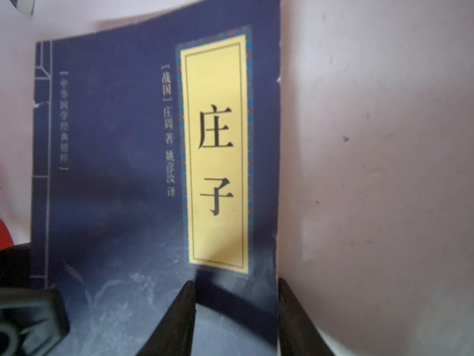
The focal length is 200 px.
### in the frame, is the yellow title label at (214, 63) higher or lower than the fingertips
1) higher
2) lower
1) higher

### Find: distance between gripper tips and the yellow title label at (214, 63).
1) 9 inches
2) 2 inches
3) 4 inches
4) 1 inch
3) 4 inches

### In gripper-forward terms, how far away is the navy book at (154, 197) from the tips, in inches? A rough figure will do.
1 inch

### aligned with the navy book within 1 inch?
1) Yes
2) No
2) No

